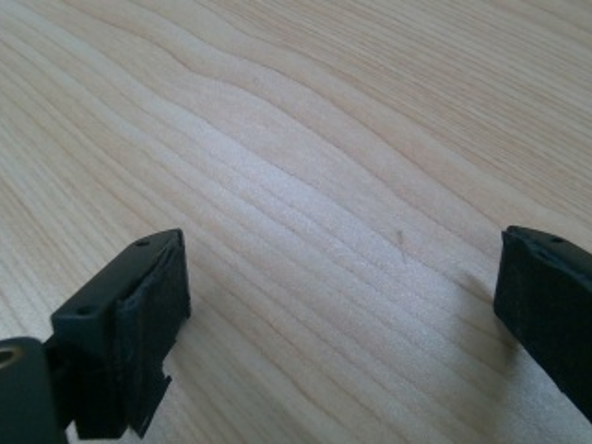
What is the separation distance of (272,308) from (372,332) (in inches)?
1.02

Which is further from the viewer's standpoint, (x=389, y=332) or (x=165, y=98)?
(x=165, y=98)

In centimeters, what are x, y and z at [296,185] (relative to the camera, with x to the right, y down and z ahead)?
(0.0, -1.1, 12.1)

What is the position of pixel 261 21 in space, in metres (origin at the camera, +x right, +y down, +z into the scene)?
(-0.013, -0.079, 0.159)

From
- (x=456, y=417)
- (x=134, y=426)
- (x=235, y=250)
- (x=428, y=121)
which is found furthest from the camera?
(x=428, y=121)

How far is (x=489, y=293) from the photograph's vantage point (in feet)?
0.340

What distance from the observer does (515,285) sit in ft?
0.266

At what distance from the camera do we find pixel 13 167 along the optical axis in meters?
0.126

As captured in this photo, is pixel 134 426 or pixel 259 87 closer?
pixel 134 426

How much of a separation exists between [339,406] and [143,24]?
0.154 meters

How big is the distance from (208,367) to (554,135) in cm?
12.7

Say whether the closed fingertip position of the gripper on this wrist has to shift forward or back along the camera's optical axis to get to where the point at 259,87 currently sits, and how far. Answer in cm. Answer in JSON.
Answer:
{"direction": "forward", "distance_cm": 2.9}

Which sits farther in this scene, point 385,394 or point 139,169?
point 139,169

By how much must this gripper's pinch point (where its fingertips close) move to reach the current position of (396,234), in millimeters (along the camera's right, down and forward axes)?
(17, -3, 1)

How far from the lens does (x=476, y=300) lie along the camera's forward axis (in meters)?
0.103

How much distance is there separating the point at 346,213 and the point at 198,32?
0.319ft

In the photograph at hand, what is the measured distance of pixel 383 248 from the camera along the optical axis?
11.0 centimetres

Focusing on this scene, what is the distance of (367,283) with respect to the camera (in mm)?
106

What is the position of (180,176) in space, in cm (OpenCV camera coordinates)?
(-3.5, -1.4, 12.3)

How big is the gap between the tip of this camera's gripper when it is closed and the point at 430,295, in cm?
2.8

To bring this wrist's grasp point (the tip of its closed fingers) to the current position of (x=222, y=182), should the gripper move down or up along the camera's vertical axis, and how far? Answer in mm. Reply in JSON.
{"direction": "up", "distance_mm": 18}

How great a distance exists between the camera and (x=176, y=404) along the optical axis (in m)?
0.093

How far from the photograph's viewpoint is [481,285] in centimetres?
10.5

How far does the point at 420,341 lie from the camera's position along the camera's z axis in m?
0.098

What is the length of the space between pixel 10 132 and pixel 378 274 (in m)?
0.126

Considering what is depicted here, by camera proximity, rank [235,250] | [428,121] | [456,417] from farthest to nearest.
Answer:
[428,121] → [235,250] → [456,417]

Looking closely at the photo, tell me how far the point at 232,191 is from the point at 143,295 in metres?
0.059
